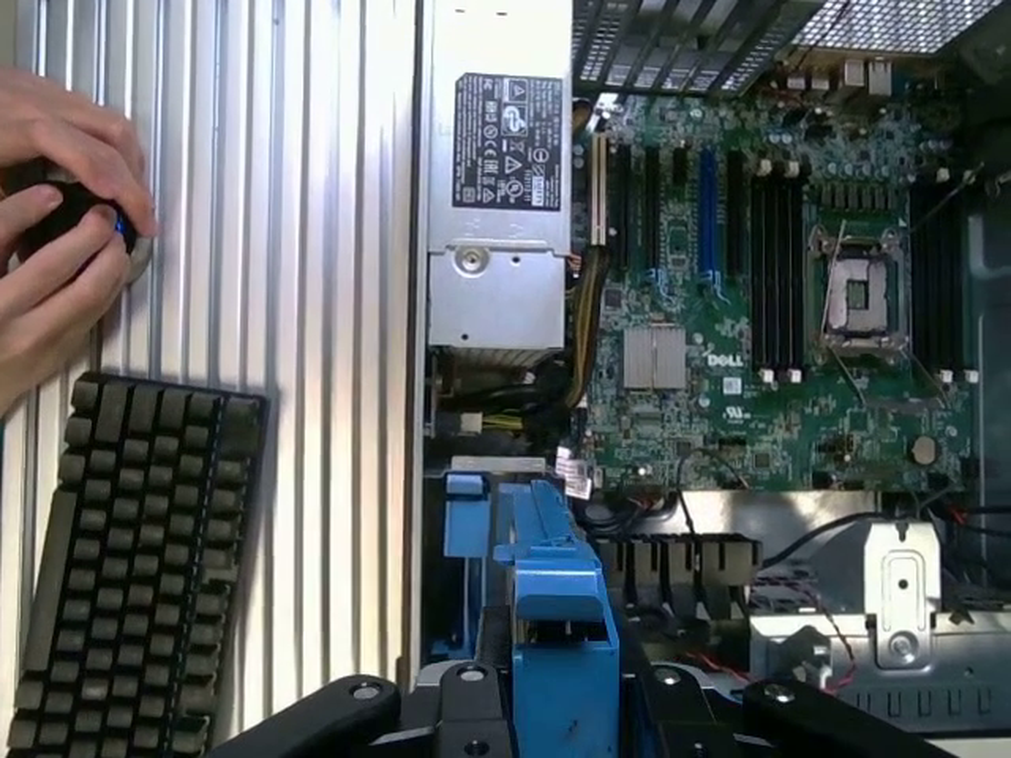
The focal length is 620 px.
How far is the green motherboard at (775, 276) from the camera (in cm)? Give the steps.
Actual size ≈ 28.3 cm
Opposite edges: (775, 98), (775, 490)
Size in pixels = 490 − 98 = 392 px
Depth = focal length × actual size ÷ size in pixels = 620 × 28.3 ÷ 392 = 44.8 cm
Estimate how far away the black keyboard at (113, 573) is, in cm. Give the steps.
Actual size ≈ 11.8 cm
Opposite edges: (43, 561), (231, 594)
Size in pixels = √((231 − 43)² + (594 − 561)²) = 191 px
Depth = focal length × actual size ÷ size in pixels = 620 × 11.8 ÷ 191 = 38.3 cm
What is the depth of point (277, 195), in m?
0.445
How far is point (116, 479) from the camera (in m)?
0.397
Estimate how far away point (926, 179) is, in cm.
44.8
